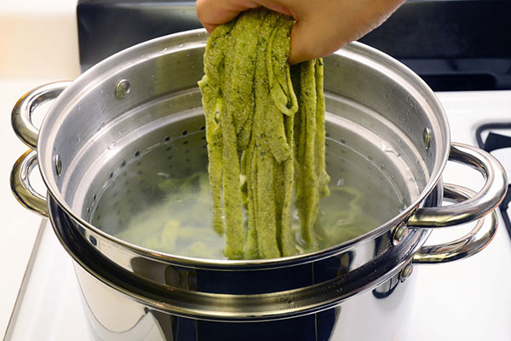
In this image, the depth of the pot handle at <474, 201> is roughly 52.6 centimetres.
The green pasta at <262, 135> has a depth from the camera of 57.9 centimetres.
A string stretched from the spot at <144, 160> to the green pasta at <262, 135> would measure 14.6 centimetres.
Of the spot at <144, 160> and the spot at <80, 2>, the lower depth value goes to the spot at <144, 160>.
Of the pair the spot at <458, 116> and the spot at <501, 274>, the one farther out is the spot at <458, 116>.
